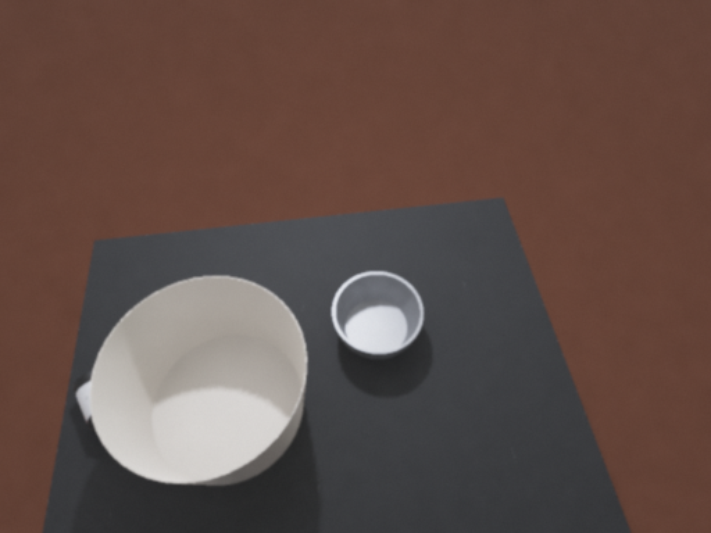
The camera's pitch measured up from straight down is 32 deg.
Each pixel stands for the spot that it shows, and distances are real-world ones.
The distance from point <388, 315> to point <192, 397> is 320 mm.
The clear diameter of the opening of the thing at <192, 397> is 251 mm.
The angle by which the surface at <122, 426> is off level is 84 deg.
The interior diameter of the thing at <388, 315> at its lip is 127 mm.
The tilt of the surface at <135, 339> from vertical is 6 deg.
